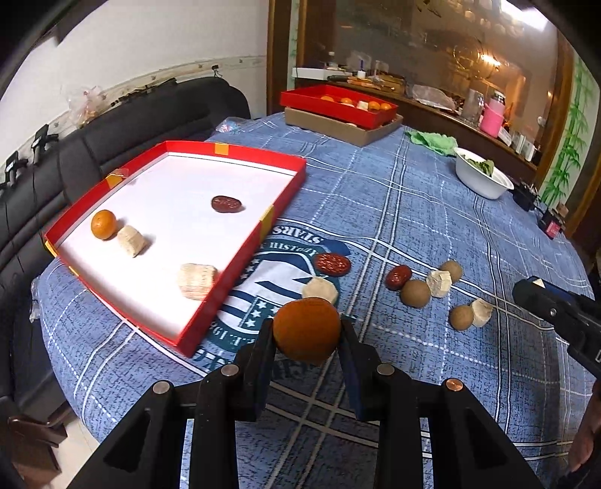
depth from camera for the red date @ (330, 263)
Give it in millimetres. 187 millimetres.
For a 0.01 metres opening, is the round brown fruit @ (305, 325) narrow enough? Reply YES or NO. NO.
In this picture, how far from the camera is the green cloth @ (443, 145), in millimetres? 465 millimetres.
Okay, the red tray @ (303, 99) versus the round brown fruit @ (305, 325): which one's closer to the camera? The round brown fruit.
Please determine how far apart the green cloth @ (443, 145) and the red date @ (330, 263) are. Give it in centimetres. 54.8 centimetres.
